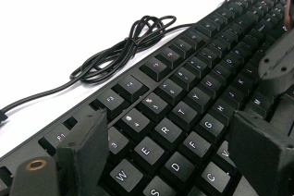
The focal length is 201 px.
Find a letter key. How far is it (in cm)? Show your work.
Location: (173, 142)
Edge pixels: (157, 125), (178, 144)
Size in the image = sqrt((178 - 157)^2 + (144 - 125)^2) = 28 px
True size ≈ 1.8 cm
Depth = focal length * true size / size in the image = 201 * 1.8 / 28 = 12.9 cm
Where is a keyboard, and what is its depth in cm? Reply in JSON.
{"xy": [173, 114], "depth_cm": 13.4}
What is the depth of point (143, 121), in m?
0.126
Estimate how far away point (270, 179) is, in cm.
6.7
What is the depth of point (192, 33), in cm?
19.0
